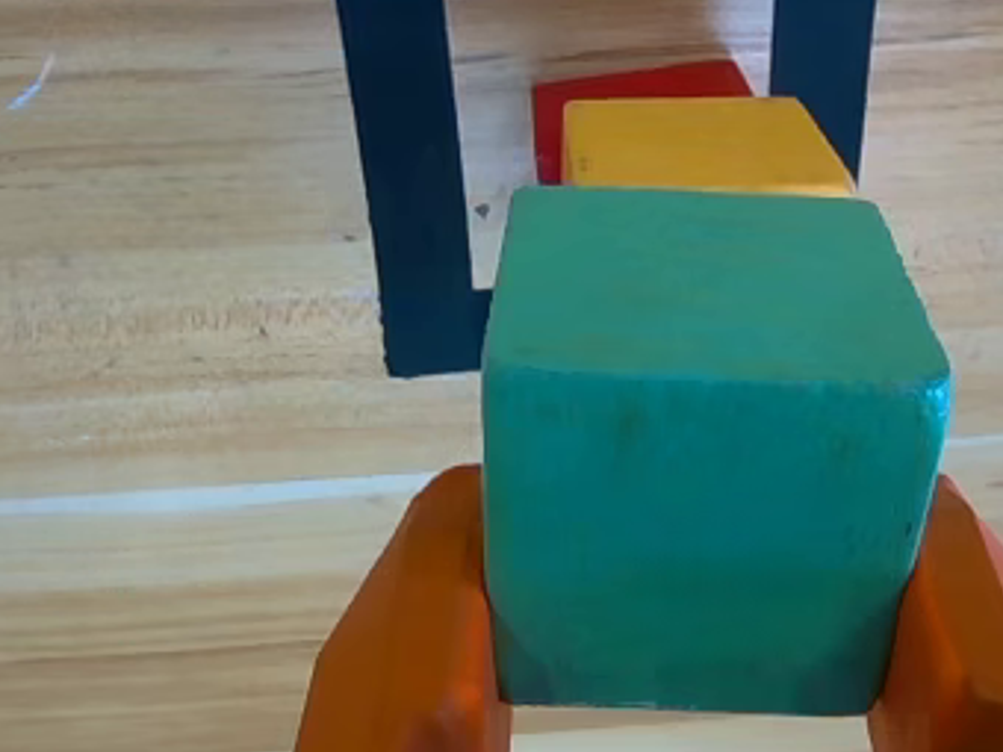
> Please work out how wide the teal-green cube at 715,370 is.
around 3.9 centimetres
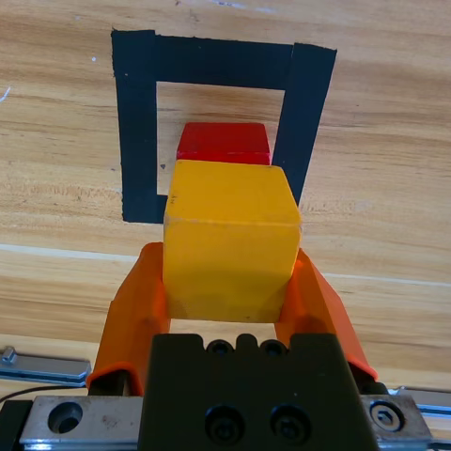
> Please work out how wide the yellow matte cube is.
around 4.2 centimetres
